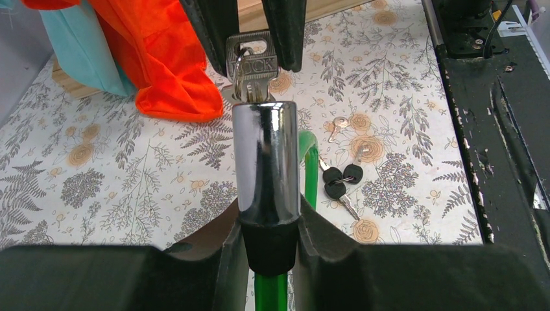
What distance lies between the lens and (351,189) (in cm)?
32.8

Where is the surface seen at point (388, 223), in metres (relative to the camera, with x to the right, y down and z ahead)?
(0.122, 0.071, 0.303)

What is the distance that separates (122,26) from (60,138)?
221mm

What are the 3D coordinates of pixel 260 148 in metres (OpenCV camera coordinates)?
(-0.005, -0.003, 0.086)

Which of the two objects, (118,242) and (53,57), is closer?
(118,242)

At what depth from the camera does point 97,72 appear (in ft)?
1.259

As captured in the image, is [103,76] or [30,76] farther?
[30,76]

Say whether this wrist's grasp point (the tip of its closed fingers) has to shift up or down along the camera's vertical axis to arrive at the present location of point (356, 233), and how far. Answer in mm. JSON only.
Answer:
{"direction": "down", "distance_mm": 63}

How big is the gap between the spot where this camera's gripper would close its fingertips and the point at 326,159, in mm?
214

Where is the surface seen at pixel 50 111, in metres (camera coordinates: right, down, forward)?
(-0.387, -0.081, 0.473)

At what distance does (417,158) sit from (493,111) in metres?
0.122

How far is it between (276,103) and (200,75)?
400 mm

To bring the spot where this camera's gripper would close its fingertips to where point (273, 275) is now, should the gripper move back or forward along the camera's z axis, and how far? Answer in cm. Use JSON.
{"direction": "back", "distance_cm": 5.4}

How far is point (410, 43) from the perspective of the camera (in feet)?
1.408

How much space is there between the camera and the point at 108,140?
0.420m

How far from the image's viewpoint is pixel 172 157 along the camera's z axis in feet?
1.270

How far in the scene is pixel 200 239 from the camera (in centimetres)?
8.1

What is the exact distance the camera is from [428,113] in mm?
363

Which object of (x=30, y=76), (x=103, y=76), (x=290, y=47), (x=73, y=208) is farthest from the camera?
(x=30, y=76)

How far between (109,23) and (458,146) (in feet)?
1.493

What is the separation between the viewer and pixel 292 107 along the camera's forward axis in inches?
3.43

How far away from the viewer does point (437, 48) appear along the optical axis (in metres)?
0.415

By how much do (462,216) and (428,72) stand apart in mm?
212

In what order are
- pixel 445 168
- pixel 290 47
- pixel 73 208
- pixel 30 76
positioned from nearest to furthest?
pixel 290 47 → pixel 445 168 → pixel 73 208 → pixel 30 76

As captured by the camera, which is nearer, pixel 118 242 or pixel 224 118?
pixel 118 242

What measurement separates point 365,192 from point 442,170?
3.68 inches

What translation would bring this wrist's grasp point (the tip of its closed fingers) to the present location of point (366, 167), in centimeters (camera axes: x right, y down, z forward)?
(11.2, -0.8, 18.9)
